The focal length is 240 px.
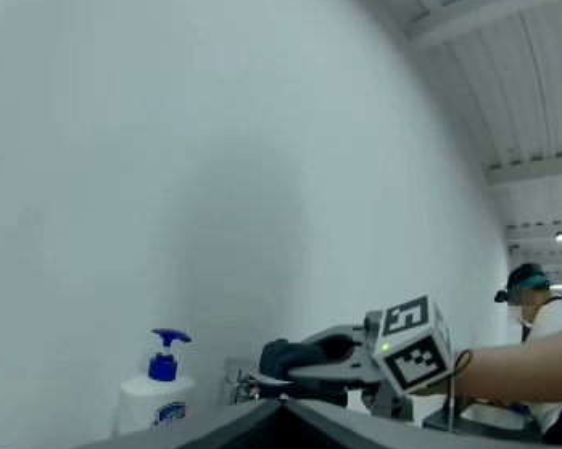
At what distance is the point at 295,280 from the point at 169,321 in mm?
221

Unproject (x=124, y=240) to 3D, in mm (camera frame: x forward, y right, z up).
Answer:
(275, -195, -14)

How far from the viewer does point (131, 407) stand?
0.545 feet

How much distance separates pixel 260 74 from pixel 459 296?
4.054 feet

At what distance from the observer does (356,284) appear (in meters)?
0.519

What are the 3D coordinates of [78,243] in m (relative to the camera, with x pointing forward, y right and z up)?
(0.240, -0.241, -0.013)

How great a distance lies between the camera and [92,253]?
24.8cm

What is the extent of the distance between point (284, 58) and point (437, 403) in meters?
1.311

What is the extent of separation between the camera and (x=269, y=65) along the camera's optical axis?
1.609 feet

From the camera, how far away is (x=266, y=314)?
0.372 m

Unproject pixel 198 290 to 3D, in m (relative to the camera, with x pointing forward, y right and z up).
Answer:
(0.317, -0.115, -0.089)

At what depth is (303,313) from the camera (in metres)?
0.416

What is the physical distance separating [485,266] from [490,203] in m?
0.873

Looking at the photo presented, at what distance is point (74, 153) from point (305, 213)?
375mm

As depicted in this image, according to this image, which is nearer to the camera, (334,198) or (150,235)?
(150,235)

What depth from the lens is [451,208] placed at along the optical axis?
3.494 ft

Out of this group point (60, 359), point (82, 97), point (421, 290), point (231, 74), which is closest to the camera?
point (60, 359)

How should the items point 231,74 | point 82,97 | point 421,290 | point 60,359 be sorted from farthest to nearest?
point 421,290, point 231,74, point 82,97, point 60,359

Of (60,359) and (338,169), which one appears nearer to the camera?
(60,359)

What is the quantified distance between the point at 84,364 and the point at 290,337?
0.315 m

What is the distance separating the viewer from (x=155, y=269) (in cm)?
28.9

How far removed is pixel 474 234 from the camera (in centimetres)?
133.3

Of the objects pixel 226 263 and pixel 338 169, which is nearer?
pixel 226 263
